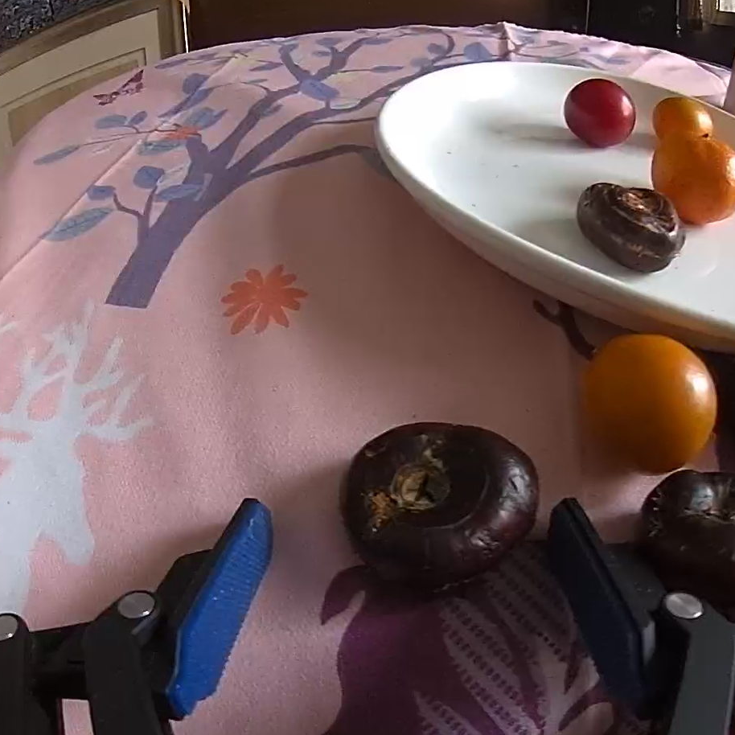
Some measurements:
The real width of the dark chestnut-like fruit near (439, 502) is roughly 43 millimetres.
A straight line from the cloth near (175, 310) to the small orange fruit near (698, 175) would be 221 millimetres long.
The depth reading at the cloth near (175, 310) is 171 millimetres.
